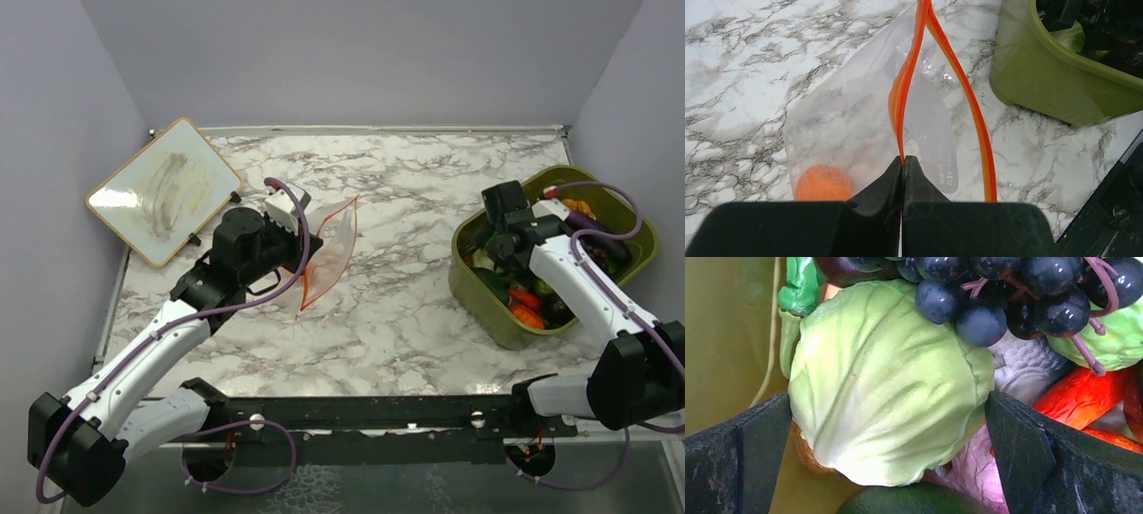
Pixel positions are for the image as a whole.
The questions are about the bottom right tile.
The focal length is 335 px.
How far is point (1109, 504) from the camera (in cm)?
6.3
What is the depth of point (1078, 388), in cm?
16.8
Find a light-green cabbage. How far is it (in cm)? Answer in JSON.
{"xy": [891, 380], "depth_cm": 12.4}
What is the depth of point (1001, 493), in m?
0.173
